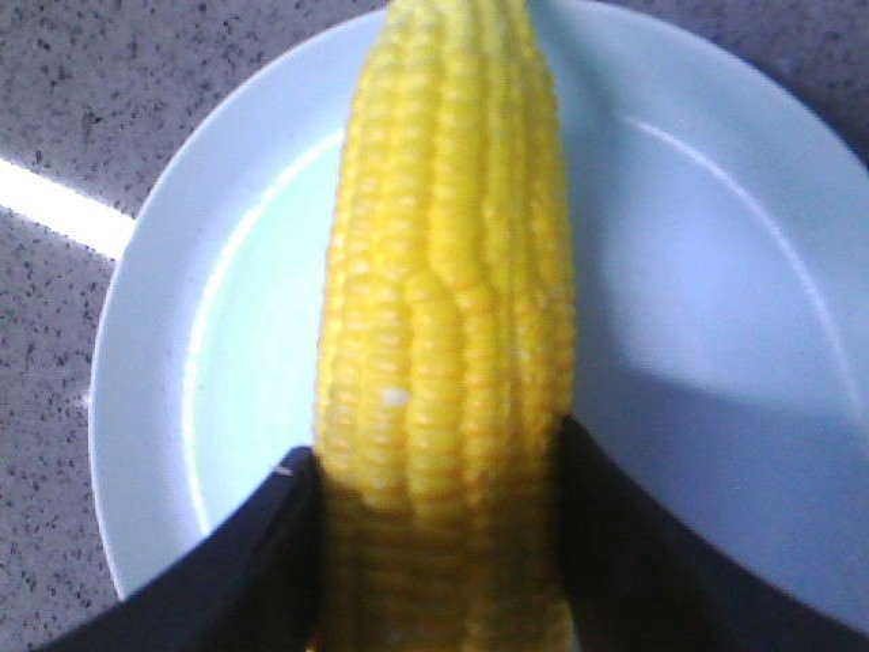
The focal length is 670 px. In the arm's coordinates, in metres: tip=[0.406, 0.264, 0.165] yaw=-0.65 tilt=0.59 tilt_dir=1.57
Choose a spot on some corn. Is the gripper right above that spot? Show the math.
Corn: pixel (448, 298)
Where the gripper would land: (447, 493)
Offset right in the picture ≈ 0.007 m
Offset up in the picture ≈ 0.033 m
Picture right, in the arm's axes = (cos(yaw), sin(yaw)) = (cos(-0.65), sin(-0.65)) = (0.796, -0.605)
Picture up, in the arm's axes = (-sin(yaw), cos(yaw)) = (0.605, 0.796)
Move = offset right * picture right + offset up * picture up = 0.007 * (0.796, -0.605) + 0.033 * (0.605, 0.796) = (0.026, 0.022) m
Target = tip + move = (0.406, 0.264) + (0.026, 0.022) = (0.432, 0.286) m
Length of the move = sqrt(0.026^2 + 0.022^2) = 0.034 m
Lined up (within 0.02 m)? 0.034 >= 0.02, so no
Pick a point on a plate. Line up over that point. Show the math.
Plate: pixel (706, 270)
Where the gripper would land: (447, 493)
Offset right in the picture ≈ 0.043 m
Offset up in the picture ≈ 0.040 m
Picture right, in the arm's axes = (cos(yaw), sin(yaw)) = (cos(-0.65), sin(-0.65)) = (0.796, -0.605)
Picture up, in the arm's axes = (-sin(yaw), cos(yaw)) = (0.605, 0.796)
Move = offset right * picture right + offset up * picture up = 0.043 * (0.796, -0.605) + 0.040 * (0.605, 0.796) = (0.058, 0.006) m
Target = tip + move = (0.406, 0.264) + (0.058, 0.006) = (0.464, 0.270) m
Length of the move = sqrt(0.058^2 + 0.006^2) = 0.058 m
Lined up before moving (within 0.02 m)? 0.058 >= 0.02, so no
